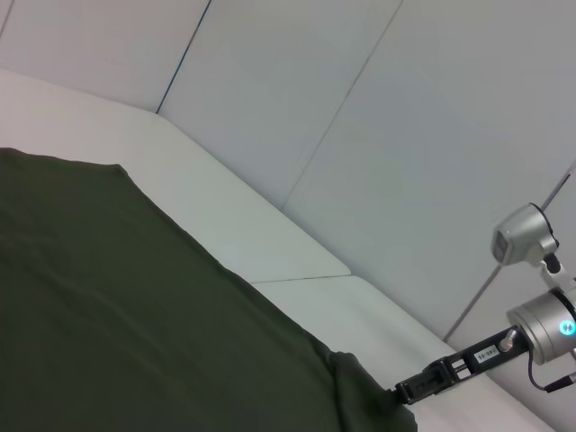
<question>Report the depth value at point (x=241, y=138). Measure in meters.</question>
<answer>It's roughly 1.098 meters from the lens.</answer>
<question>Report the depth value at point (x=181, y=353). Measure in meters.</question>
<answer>It's roughly 0.474 meters from the lens.</answer>
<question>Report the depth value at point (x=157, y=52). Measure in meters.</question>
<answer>It's roughly 1.106 meters from the lens.</answer>
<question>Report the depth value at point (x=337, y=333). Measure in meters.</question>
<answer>It's roughly 0.693 meters from the lens.</answer>
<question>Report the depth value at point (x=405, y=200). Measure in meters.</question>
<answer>It's roughly 0.922 meters from the lens.</answer>
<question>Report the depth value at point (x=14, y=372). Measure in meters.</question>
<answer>It's roughly 0.362 meters from the lens.</answer>
